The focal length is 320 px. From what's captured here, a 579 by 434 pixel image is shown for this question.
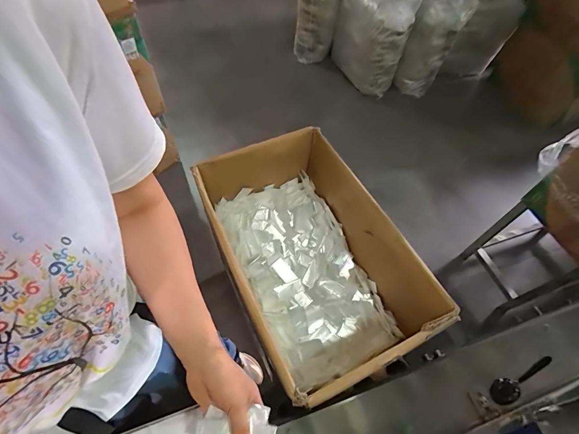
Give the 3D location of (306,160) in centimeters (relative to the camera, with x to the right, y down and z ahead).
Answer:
(4.4, -14.5, 81.1)

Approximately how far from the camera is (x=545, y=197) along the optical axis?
3.300 ft

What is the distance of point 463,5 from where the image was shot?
1.803 m

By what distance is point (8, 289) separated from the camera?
0.595 feet

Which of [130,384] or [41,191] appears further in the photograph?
[130,384]

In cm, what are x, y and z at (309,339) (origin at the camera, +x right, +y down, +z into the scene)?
(4.1, 25.8, 66.4)

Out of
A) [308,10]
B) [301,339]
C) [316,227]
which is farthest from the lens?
[308,10]

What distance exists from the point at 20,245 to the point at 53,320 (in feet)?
0.194

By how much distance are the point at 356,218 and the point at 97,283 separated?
558 millimetres

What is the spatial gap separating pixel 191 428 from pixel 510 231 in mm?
1608

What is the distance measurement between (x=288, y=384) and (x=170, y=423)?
17.6 centimetres

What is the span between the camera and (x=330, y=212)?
81.7 cm

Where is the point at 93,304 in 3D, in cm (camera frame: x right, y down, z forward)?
(-14.4, 6.4, 23.2)

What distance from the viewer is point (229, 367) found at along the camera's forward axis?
14.88 inches

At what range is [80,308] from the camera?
8.74 inches

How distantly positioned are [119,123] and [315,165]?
0.575m

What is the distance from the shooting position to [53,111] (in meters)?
0.194

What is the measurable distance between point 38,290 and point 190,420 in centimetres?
36.3

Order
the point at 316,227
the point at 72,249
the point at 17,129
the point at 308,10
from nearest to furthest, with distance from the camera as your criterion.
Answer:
the point at 17,129
the point at 72,249
the point at 316,227
the point at 308,10

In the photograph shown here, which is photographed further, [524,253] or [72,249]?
[524,253]

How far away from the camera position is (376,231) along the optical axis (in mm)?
657

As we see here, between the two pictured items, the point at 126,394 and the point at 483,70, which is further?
the point at 483,70

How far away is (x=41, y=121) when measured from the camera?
7.42 inches
